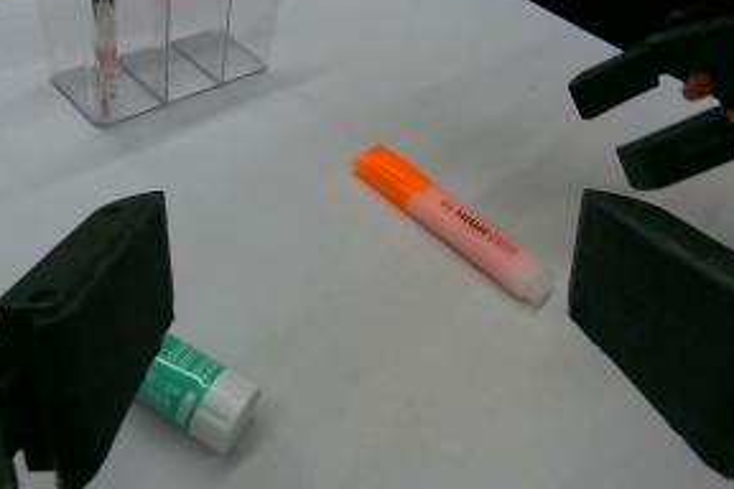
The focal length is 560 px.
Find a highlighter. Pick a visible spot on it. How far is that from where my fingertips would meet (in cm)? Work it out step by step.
Where the fingertips would meet: pixel (375, 220), depth ~ 11.4 cm
Highlighter: pixel (505, 261), depth ~ 27.5 cm
Ahead = object depth - fingertip depth = 27.5 - 11.4 = 16.1 cm
Right of the fingertips ~ 7.9 cm
Down from the fingertips ~ 3.1 cm
Total distance = sqrt(ahead**2 + right**2 + down**2) = sqrt(16.1**2 + 7.9**2 + 3.1**2) = 18.2 cm
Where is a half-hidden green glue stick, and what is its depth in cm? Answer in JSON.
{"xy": [192, 390], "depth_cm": 18.7}
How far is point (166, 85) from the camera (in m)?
0.316
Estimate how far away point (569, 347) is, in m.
0.262
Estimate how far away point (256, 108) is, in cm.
34.6
